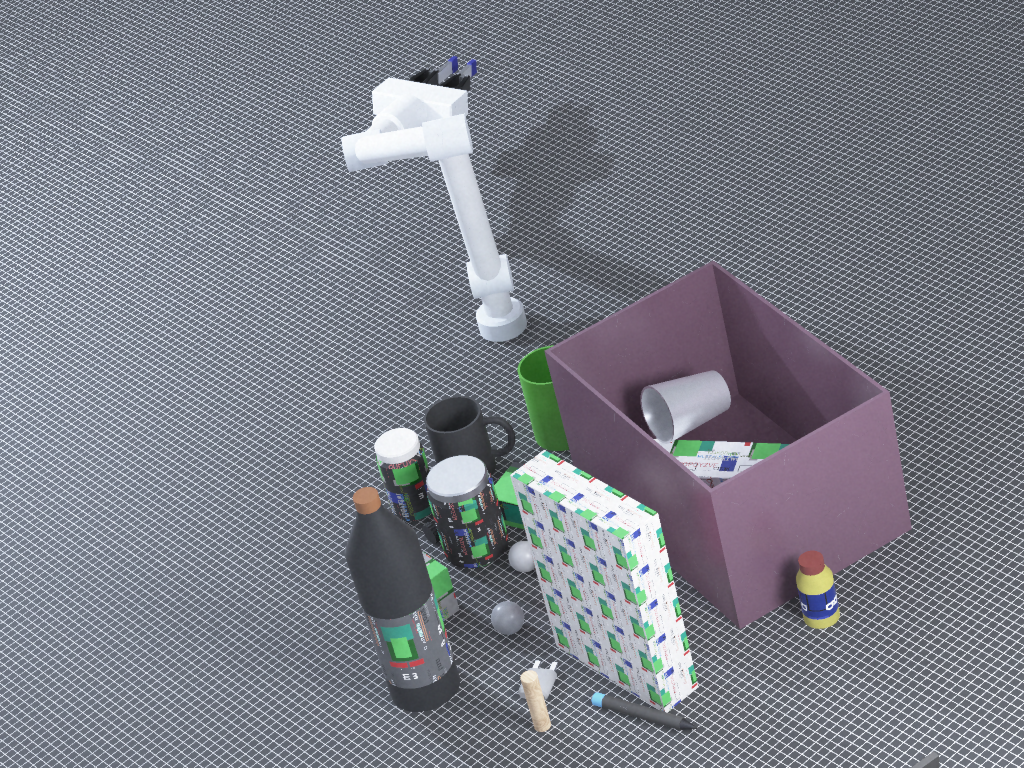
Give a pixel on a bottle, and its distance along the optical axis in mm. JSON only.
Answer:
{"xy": [400, 607], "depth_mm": 3384}

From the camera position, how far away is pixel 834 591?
343.8 cm

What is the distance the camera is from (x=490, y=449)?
3.806 meters

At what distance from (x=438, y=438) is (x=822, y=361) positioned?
21.01 inches

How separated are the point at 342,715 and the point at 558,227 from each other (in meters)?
1.002

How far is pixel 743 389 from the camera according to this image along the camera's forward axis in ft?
12.515

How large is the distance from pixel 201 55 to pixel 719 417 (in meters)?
1.449

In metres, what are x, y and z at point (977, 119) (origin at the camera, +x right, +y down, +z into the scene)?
(0.684, -0.389, 4.230)

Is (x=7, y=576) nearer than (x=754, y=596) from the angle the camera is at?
No

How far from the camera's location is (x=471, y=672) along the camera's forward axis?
3.523m

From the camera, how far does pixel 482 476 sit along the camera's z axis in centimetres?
361.4

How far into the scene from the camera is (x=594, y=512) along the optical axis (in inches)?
128.97

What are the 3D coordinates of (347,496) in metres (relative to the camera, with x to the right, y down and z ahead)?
(-0.220, 0.150, 3.843)

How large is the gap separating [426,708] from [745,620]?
0.400m

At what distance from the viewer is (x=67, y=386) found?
4.178 metres

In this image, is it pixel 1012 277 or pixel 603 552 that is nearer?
pixel 603 552

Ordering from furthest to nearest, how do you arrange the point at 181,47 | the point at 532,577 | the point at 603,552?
the point at 181,47, the point at 532,577, the point at 603,552

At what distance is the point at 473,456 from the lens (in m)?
3.778

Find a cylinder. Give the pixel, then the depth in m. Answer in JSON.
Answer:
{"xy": [535, 701], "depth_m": 3.386}
